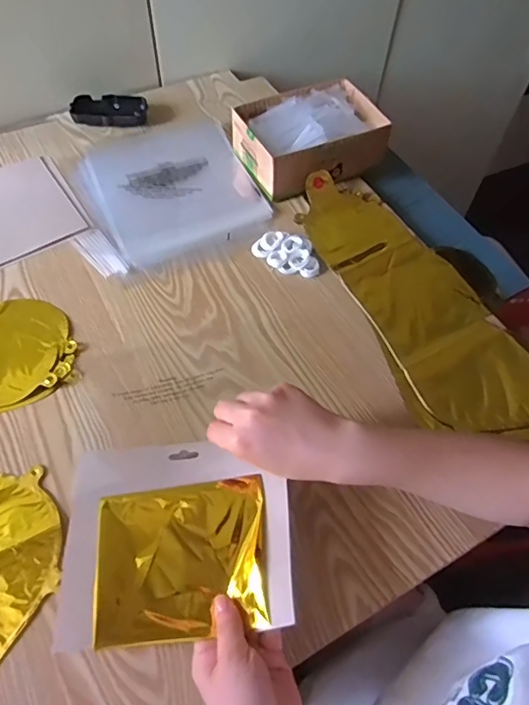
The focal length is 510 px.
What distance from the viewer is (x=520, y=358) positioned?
0.588 metres

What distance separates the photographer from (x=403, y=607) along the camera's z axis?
1.866ft

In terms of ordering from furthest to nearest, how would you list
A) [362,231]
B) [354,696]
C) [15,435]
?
1. [362,231]
2. [15,435]
3. [354,696]

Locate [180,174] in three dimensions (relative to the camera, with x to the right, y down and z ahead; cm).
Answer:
(-12.0, -25.4, 73.0)

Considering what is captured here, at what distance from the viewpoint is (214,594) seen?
0.410 m

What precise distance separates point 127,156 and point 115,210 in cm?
11.3

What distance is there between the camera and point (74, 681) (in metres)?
0.406

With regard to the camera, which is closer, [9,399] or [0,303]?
[9,399]

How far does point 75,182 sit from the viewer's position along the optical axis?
707 mm

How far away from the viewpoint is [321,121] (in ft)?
2.275

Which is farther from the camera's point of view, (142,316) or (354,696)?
(142,316)

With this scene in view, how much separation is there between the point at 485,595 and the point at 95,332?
0.780 meters

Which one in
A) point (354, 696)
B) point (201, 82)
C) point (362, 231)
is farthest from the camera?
point (201, 82)

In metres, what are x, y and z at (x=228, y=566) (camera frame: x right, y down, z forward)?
(-0.029, 0.176, 0.423)

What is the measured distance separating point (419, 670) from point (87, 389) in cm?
41.1

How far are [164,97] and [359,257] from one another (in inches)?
17.23

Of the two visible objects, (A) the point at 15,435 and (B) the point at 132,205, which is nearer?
(A) the point at 15,435

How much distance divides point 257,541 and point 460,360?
30.5 centimetres

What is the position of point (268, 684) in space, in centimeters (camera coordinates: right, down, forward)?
(0.3, 23.4, 36.3)

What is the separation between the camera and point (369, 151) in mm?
713

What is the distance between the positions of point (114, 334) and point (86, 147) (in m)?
0.337

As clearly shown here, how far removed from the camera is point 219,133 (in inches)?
30.26

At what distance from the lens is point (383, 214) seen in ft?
2.292
